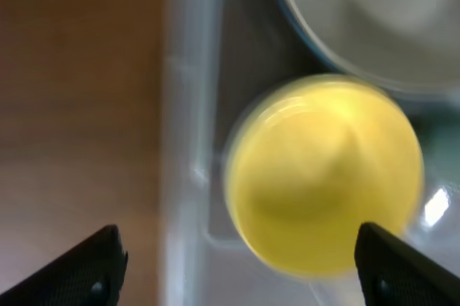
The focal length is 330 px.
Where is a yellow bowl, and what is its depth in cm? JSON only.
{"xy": [324, 170], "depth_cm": 25.0}
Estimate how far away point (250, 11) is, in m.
0.240
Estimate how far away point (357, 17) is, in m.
0.225
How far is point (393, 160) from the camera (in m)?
0.222
